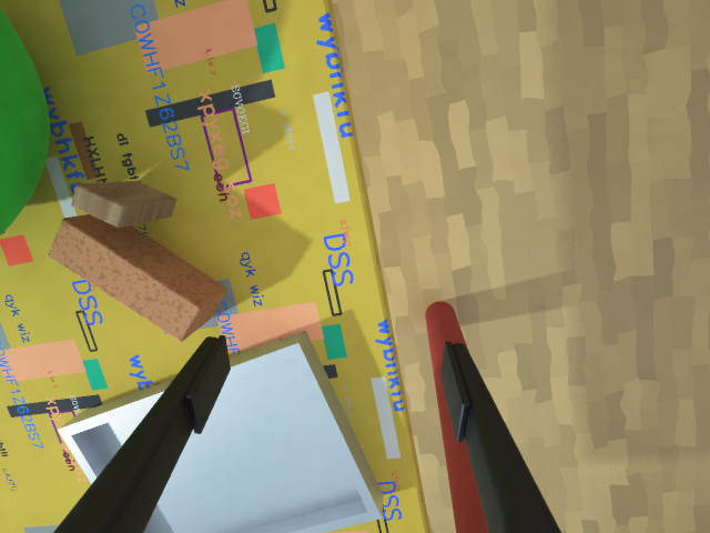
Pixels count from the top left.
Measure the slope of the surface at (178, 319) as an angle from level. around 0°
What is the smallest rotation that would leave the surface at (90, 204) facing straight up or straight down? around 0°
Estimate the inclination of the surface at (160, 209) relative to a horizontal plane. around 90°
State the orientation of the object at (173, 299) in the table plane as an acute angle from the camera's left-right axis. around 33°
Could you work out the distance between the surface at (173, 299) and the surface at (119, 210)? around 6 cm
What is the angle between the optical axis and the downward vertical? around 15°
